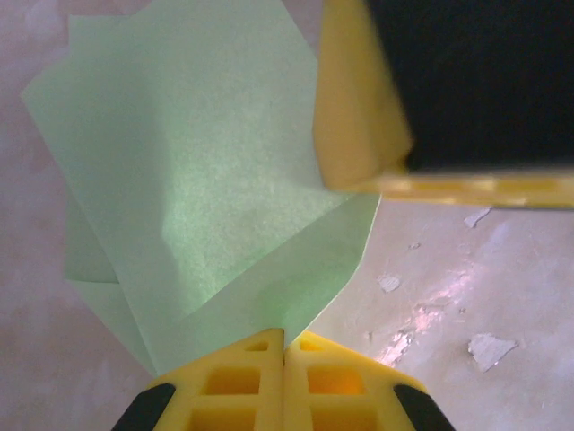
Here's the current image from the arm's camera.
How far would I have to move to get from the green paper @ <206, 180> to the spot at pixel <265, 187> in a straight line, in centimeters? 2.1 cm or so.
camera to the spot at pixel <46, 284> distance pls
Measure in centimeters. Roughly 12.4 cm.
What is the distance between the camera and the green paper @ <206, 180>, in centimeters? The camera is 12.6 cm from the green paper @ <206, 180>.
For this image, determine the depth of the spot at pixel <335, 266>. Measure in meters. The spot at pixel <335, 266> sits about 0.126 m away.
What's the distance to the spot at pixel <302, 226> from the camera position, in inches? About 4.9 in.
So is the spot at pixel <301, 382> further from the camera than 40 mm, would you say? yes
